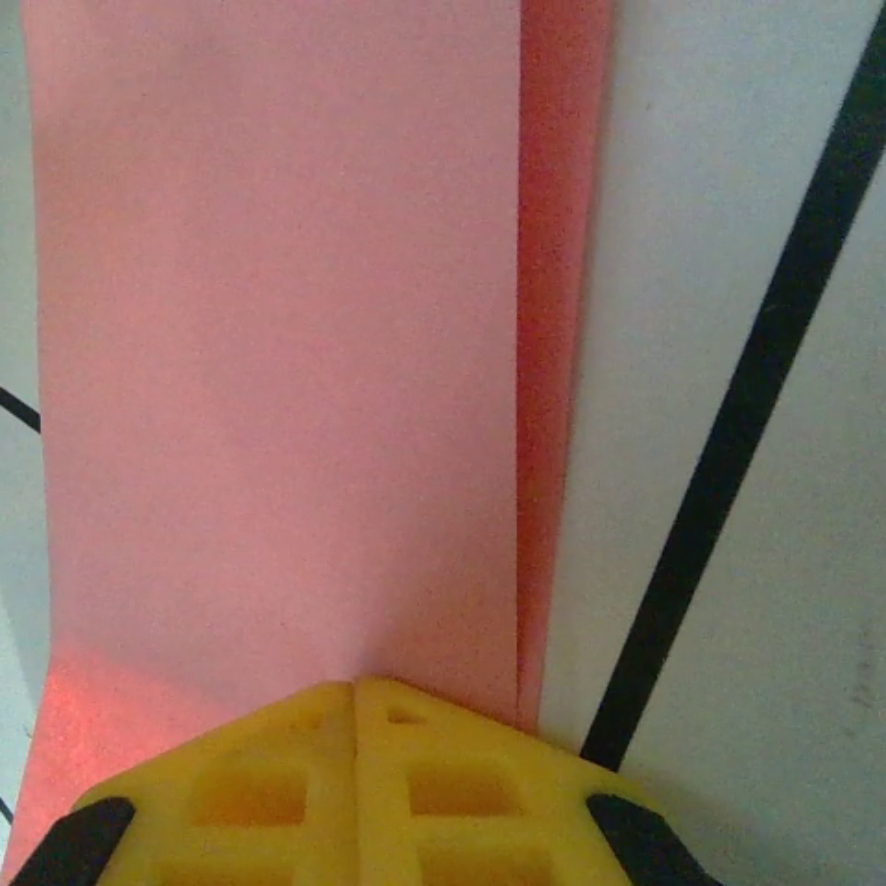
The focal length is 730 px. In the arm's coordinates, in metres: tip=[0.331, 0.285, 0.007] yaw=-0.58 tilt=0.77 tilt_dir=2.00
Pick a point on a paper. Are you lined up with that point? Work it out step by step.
Paper: pixel (266, 370)
Where the gripper would land if lowered vertically: (361, 716)
Offset right in the image ≈ -0.013 m
Offset up in the image ≈ 0.045 m
Image right, in the arm's axes = (cos(yaw), sin(yaw)) = (cos(-0.58), sin(-0.58)) = (0.836, -0.548)
Image up, in the arm's axes = (-sin(yaw), cos(yaw)) = (0.548, 0.836)
Move = offset right × image right + offset up × image up = -0.013 × (0.836, -0.548) + 0.045 × (0.548, 0.836) = (0.014, 0.045) m
New position = tip + move = (0.331, 0.285) + (0.014, 0.045) = (0.345, 0.330) m
Distance to move = √(0.014² + 0.045²) = 0.047 m
Lined up (within 0.02 m)? 0.047 ≥ 0.02, so no
